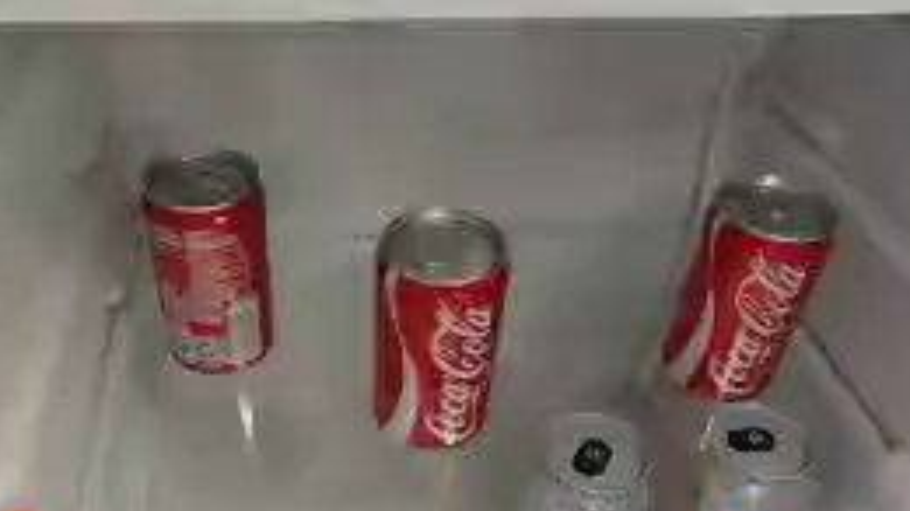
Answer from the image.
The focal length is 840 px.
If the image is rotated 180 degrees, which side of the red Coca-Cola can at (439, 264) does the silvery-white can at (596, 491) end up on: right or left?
Left.
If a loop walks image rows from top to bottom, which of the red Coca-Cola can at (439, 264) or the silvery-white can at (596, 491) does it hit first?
The red Coca-Cola can.
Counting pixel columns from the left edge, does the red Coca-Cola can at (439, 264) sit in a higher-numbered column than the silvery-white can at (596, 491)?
No.
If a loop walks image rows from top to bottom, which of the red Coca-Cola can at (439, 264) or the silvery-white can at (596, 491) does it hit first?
The red Coca-Cola can.
